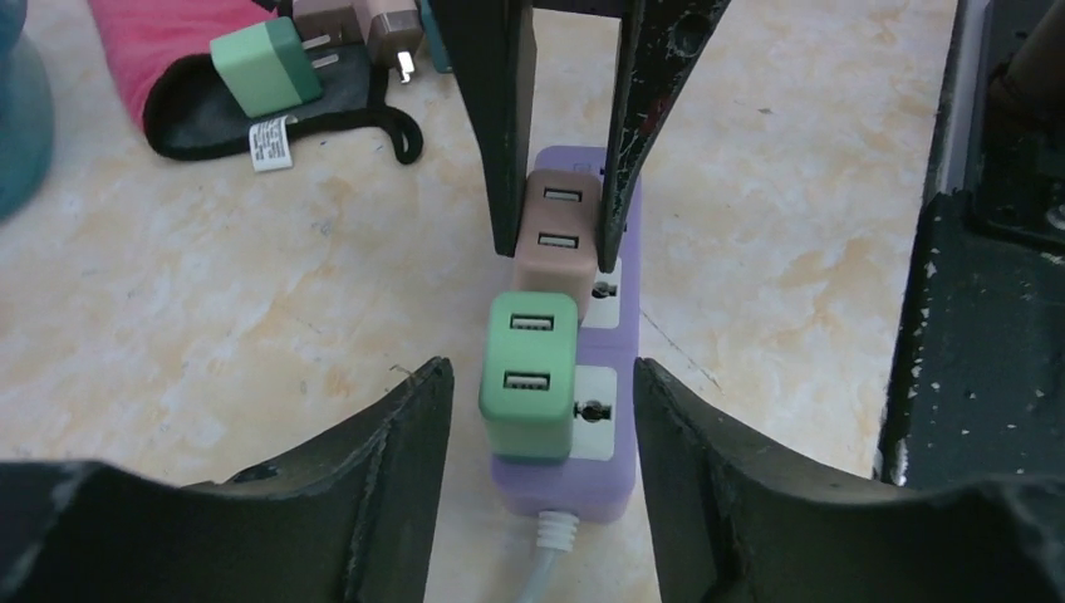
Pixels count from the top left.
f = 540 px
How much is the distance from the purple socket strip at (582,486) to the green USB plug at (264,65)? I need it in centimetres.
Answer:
Somewhere around 27 cm.
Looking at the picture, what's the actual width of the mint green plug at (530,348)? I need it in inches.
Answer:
Close to 1 in.
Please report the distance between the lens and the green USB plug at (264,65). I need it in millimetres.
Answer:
The green USB plug at (264,65) sits about 291 mm away.
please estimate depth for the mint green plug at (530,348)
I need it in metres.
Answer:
Looks like 0.15 m.
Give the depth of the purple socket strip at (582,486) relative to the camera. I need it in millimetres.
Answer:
Roughly 174 mm from the viewpoint.
